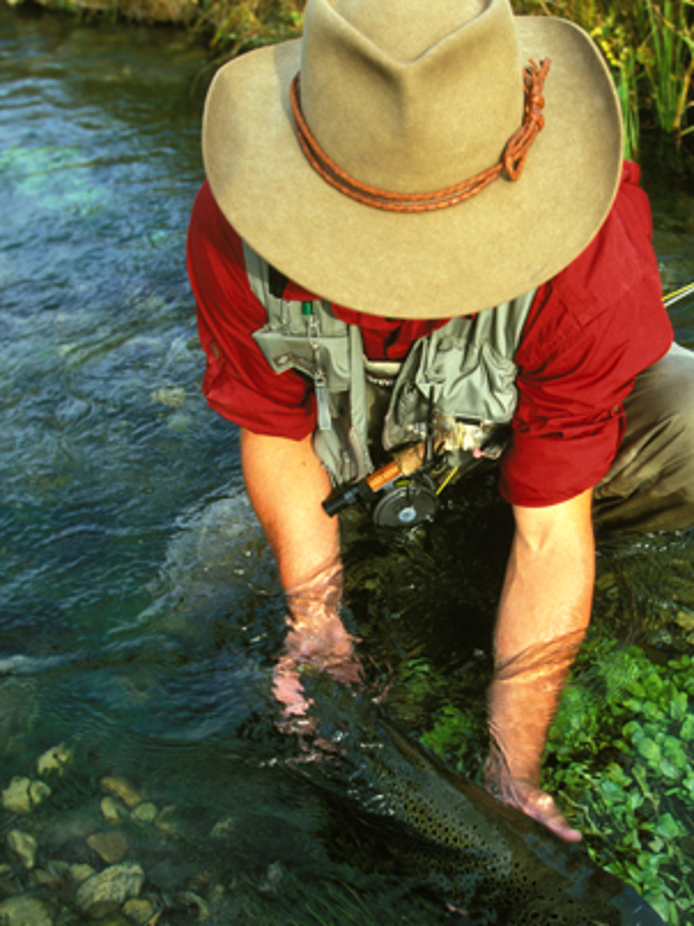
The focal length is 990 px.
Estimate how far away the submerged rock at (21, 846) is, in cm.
232.6
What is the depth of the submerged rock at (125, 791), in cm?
244.3
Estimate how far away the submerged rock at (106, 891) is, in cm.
224.8
